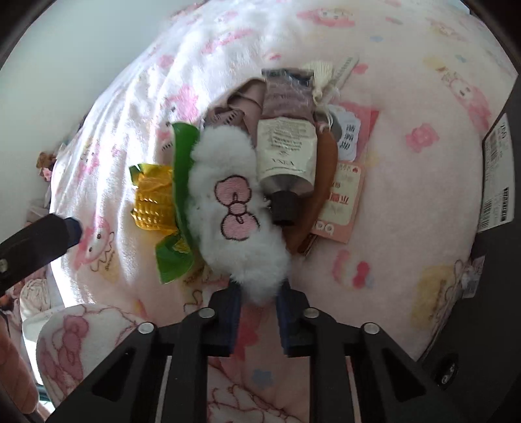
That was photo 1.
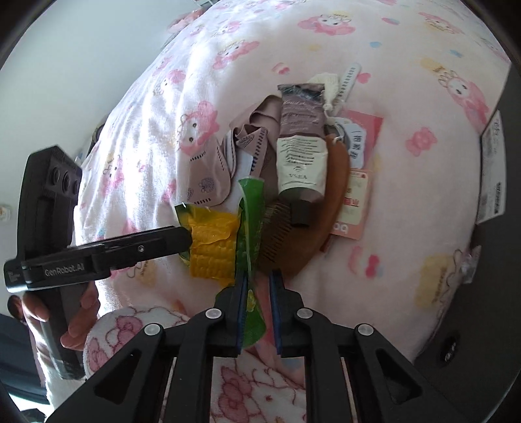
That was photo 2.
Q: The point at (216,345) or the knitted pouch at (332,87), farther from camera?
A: The farther one is the knitted pouch at (332,87).
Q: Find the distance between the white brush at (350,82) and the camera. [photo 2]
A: It's about 156 millimeters away.
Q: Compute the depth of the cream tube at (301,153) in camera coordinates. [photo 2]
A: Close to 135 millimeters.
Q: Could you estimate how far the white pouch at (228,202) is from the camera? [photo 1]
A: Its depth is about 108 millimeters.
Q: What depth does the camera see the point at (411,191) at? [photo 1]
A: Maybe 102 millimeters.
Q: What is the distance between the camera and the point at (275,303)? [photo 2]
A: About 86 millimeters.
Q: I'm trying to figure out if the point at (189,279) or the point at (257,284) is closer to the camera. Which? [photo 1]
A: The point at (257,284) is in front.
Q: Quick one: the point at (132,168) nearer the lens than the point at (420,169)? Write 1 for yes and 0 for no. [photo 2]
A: 0
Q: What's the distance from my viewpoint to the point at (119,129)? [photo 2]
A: Around 326 millimeters.
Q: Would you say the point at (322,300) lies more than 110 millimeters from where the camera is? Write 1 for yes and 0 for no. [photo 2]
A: 1
